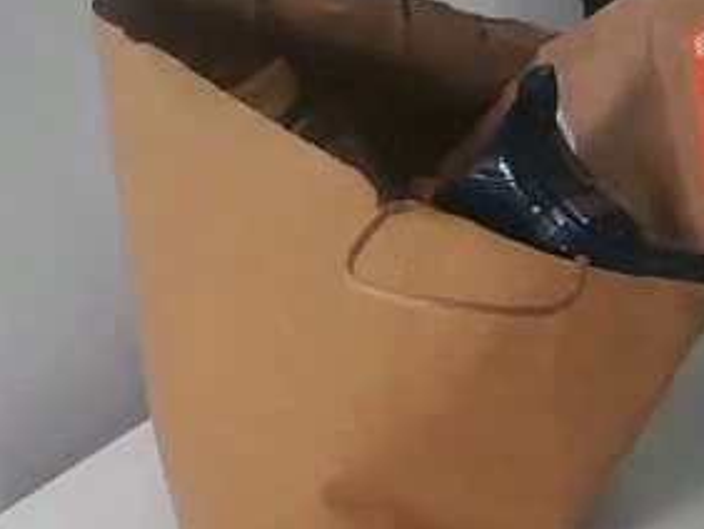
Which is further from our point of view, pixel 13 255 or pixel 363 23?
pixel 13 255

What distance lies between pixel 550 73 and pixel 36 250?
485 millimetres

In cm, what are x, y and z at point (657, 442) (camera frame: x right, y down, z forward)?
(14.7, 8.7, 60.2)

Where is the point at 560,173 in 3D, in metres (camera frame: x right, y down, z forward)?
(0.072, -0.031, 0.434)

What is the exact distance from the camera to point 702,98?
0.444m

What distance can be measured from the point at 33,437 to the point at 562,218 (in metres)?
0.531

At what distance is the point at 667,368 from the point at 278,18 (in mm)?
240

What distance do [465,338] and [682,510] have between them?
16.9 centimetres

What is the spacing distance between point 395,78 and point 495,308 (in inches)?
6.92

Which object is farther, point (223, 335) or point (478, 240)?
point (223, 335)

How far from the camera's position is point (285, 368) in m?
0.482

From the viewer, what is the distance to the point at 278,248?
465mm

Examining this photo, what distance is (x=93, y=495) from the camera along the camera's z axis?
30.00 inches

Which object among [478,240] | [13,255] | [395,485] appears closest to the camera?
[478,240]

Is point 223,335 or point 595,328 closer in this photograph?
point 595,328

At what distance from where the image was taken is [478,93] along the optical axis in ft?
1.808

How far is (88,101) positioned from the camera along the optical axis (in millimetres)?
844

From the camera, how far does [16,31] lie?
2.651 ft

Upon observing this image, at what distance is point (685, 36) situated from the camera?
0.453 m

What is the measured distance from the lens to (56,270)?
33.14 inches

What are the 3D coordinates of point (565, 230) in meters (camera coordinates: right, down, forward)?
(0.072, -0.011, 0.422)

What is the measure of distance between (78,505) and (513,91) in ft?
1.343

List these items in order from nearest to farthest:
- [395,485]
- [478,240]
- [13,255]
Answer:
[478,240], [395,485], [13,255]
